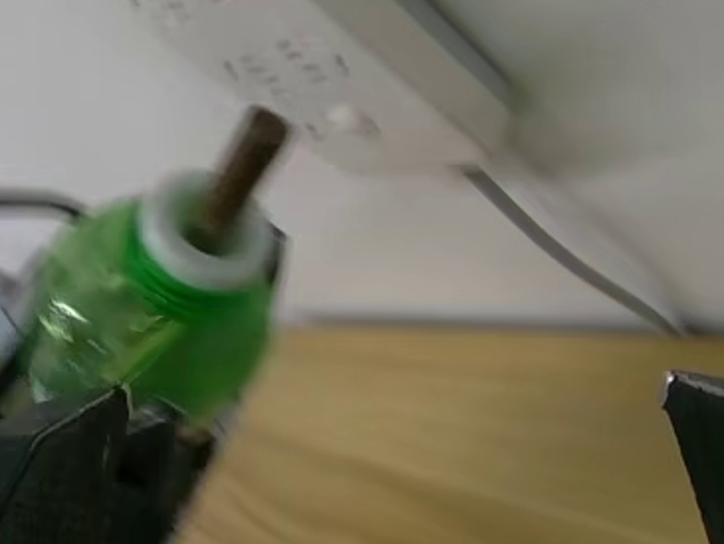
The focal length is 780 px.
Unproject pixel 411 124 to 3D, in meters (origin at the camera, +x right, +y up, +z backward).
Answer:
(0.016, 0.048, -0.259)

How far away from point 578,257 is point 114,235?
267 mm

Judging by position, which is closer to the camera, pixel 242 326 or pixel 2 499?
pixel 2 499

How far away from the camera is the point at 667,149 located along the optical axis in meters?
0.261

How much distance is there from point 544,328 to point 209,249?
0.354 metres

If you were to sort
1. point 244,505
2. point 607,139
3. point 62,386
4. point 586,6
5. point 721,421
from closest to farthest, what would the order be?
point 721,421 < point 62,386 < point 586,6 < point 607,139 < point 244,505

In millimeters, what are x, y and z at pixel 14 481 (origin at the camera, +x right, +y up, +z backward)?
(-31, -19, -68)

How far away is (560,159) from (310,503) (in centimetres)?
34.6

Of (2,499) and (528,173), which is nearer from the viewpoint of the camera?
(2,499)

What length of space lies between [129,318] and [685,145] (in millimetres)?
193

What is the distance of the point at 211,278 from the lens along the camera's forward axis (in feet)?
0.453

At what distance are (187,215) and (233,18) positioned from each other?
0.124m

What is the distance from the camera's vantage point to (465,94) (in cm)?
24.0

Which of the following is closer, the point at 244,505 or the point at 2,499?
the point at 2,499

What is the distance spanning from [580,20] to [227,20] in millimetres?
105

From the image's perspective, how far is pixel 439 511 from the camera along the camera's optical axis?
1.449ft

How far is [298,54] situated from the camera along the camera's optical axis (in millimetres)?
247

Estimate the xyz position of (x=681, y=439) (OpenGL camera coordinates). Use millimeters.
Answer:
(42, -22, -102)

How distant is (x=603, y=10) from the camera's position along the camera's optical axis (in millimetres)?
217

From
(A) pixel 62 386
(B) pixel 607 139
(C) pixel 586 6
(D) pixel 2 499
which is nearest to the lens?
(D) pixel 2 499

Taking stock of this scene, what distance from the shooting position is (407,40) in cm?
22.8

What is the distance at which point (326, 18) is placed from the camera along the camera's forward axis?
225 mm

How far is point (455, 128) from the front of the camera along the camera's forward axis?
9.89 inches
